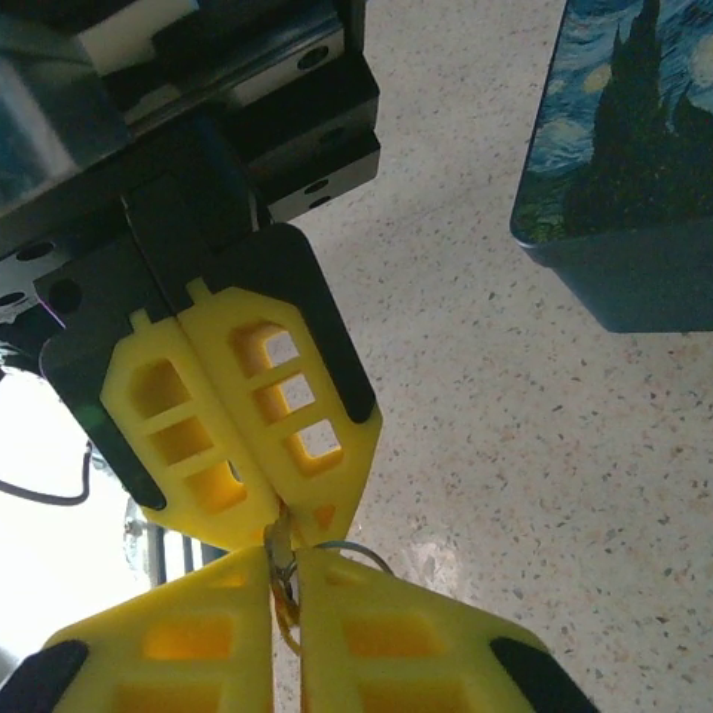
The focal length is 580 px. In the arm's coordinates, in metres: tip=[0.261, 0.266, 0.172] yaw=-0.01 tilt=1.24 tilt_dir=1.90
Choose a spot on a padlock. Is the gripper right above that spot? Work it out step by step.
Padlock: pixel (282, 583)
Spot straight below the gripper: (633, 684)
Offset right in the picture ≈ 0.005 m (measured in the arm's xy plane; from this camera angle, the point appears left of the landing spot)
Offset up in the picture ≈ -0.003 m
Picture right, in the arm's axes = (cos(yaw), sin(yaw)) = (cos(-0.01), sin(-0.01)) = (1.000, -0.010)
Picture up, in the arm's axes = (-sin(yaw), cos(yaw)) = (0.010, 1.000)
Move = offset right * picture right + offset up * picture up = 0.005 * (1.000, -0.010) + (-0.003) * (0.010, 1.000) = (0.005, -0.003) m
New position = tip + move = (0.261, 0.266) + (0.005, -0.003) = (0.266, 0.263) m
Length of the move = sqrt(0.005^2 + (-0.003)^2) = 0.006 m
Lined up (within 0.02 m)? 0.006 < 0.02, so yes
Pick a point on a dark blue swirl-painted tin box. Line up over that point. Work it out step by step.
Dark blue swirl-painted tin box: pixel (646, 164)
Spot straight below the gripper: (633, 684)
Offset right in the picture ≈ 0.074 m
Offset up in the picture ≈ 0.127 m
Picture right, in the arm's axes = (cos(yaw), sin(yaw)) = (cos(-0.01), sin(-0.01)) = (1.000, -0.010)
Picture up, in the arm's axes = (-sin(yaw), cos(yaw)) = (0.010, 1.000)
Move = offset right * picture right + offset up * picture up = 0.074 * (1.000, -0.010) + 0.127 * (0.010, 1.000) = (0.075, 0.126) m
New position = tip + move = (0.261, 0.266) + (0.075, 0.126) = (0.336, 0.392) m
Length of the move = sqrt(0.075^2 + 0.126^2) = 0.147 m
Lined up already (within 0.02 m)? 0.147 >= 0.02, so no
